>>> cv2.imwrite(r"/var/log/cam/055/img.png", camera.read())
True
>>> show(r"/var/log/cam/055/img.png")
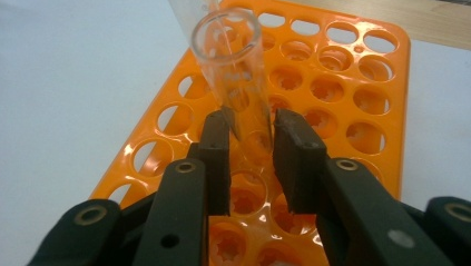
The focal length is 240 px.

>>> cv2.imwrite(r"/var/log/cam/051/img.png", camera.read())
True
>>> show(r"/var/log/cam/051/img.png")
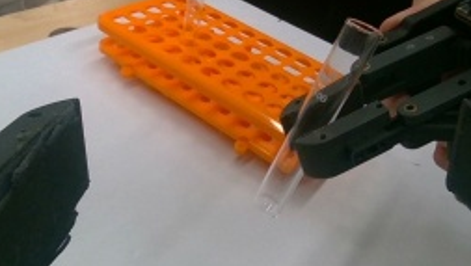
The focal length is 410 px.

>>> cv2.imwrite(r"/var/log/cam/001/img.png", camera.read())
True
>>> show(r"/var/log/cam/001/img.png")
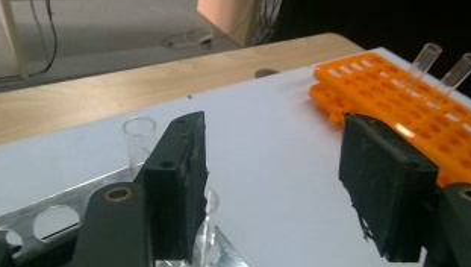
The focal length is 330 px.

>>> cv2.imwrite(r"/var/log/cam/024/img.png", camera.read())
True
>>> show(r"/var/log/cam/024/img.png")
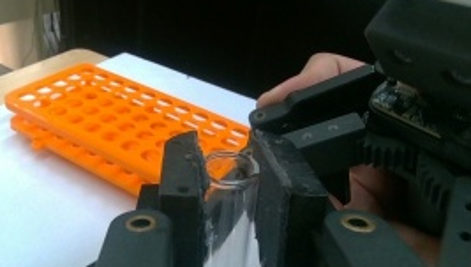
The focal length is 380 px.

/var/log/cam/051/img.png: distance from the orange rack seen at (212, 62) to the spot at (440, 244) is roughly 23.4 centimeters
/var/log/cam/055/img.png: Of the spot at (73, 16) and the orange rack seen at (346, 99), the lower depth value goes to the orange rack seen at (346, 99).
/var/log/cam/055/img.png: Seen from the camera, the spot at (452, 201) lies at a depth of 6.2 centimeters.
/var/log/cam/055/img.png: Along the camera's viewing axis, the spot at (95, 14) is 24.5 centimeters out.
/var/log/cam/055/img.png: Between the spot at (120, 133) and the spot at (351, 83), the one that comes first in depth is the spot at (351, 83).
